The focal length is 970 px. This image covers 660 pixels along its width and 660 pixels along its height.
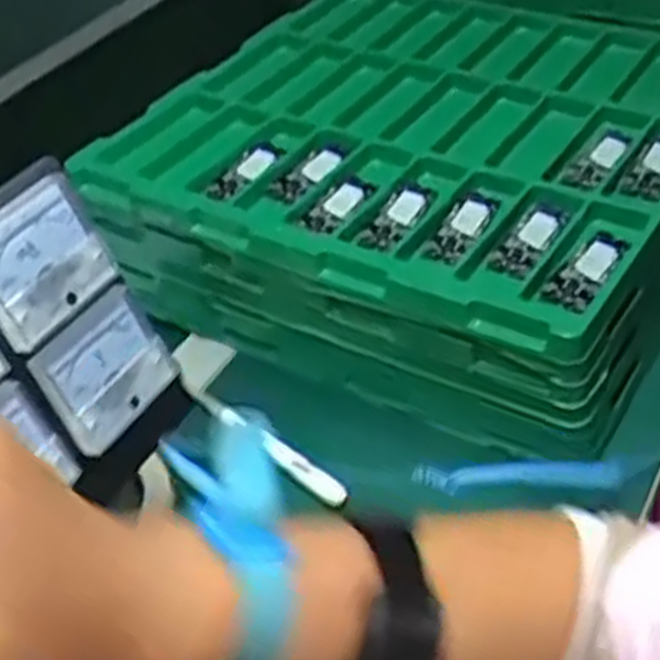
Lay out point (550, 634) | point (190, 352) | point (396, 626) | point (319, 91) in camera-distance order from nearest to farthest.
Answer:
point (396, 626), point (550, 634), point (190, 352), point (319, 91)

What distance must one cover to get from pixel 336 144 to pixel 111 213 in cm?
17.3

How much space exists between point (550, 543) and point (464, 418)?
0.770 ft

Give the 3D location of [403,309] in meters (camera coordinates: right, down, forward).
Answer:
(0.045, -0.013, 0.581)

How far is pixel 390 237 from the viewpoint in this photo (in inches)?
24.80

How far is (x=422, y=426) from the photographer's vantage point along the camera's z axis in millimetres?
640

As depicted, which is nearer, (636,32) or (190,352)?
(190,352)

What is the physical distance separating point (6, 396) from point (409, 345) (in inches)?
9.92

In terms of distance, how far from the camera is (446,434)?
2.065 ft

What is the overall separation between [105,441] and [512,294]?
0.805 feet

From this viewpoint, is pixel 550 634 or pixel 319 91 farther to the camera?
pixel 319 91

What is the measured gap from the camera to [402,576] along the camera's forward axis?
0.34 meters

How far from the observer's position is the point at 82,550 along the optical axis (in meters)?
0.27

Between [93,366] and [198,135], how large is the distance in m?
0.35

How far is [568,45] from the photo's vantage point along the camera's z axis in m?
0.88

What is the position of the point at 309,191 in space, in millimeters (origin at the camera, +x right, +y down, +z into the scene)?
(-15, -97, 681)

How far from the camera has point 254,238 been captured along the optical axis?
629 mm

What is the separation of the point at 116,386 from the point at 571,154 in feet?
1.21

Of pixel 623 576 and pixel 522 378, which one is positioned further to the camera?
pixel 522 378

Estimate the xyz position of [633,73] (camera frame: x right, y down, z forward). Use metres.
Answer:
(0.261, -0.220, 0.821)

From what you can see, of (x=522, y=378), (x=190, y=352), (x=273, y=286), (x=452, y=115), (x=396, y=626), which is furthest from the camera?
(x=452, y=115)

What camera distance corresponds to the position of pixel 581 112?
2.506ft

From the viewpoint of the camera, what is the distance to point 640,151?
2.223 ft
